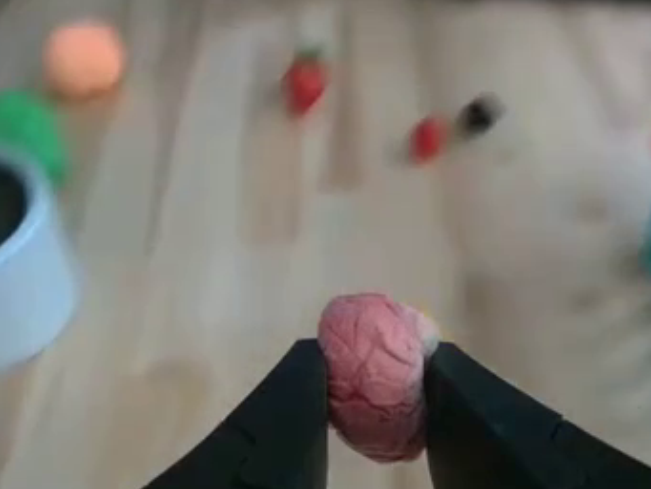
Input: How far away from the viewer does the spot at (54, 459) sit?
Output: 28.5 centimeters.
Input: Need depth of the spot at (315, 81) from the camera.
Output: 45.4 centimeters.
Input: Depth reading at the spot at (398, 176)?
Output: 42.8 centimeters.
